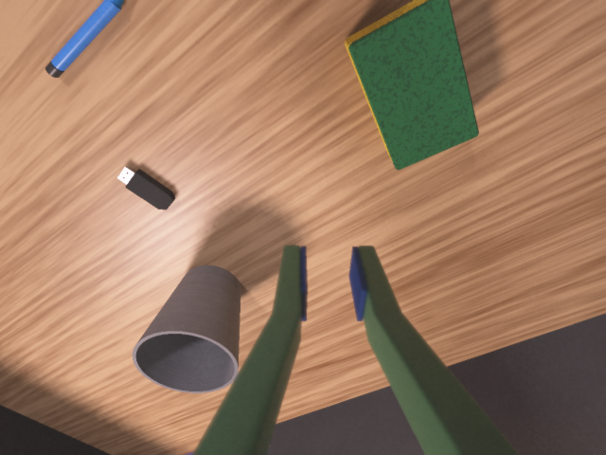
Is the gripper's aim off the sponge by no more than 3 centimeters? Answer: no
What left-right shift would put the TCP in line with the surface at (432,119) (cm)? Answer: right: 8.0 centimeters
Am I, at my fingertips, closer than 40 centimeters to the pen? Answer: yes
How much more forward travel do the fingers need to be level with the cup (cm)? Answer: roughly 11.2 centimeters
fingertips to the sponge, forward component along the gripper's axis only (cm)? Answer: roughly 14.3 centimeters
